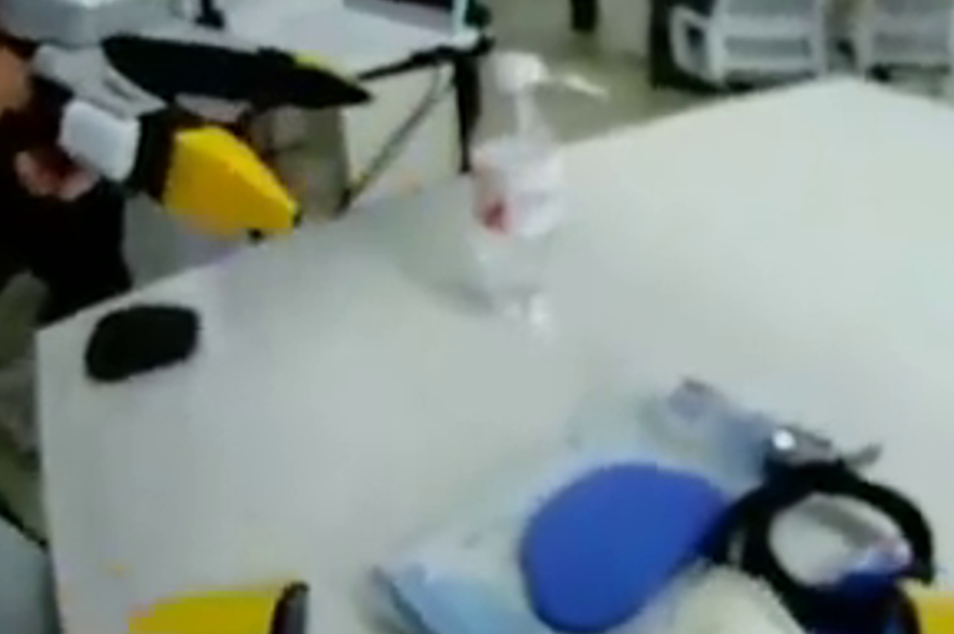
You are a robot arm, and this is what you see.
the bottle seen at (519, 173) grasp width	0.058 meters
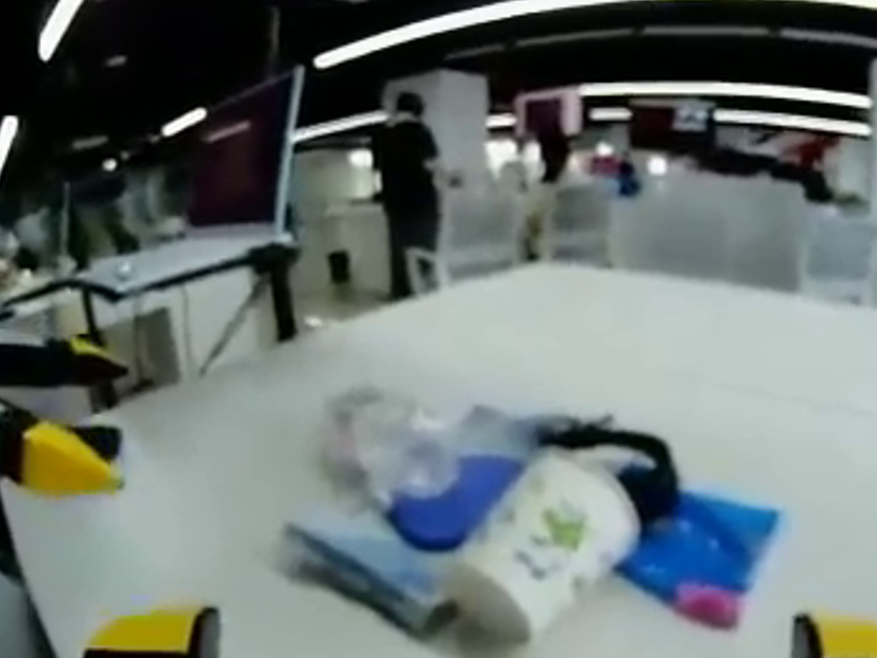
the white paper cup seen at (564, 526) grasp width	0.057 meters
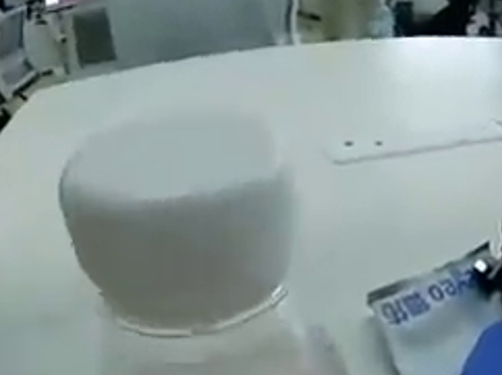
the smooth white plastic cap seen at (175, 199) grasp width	0.030 meters
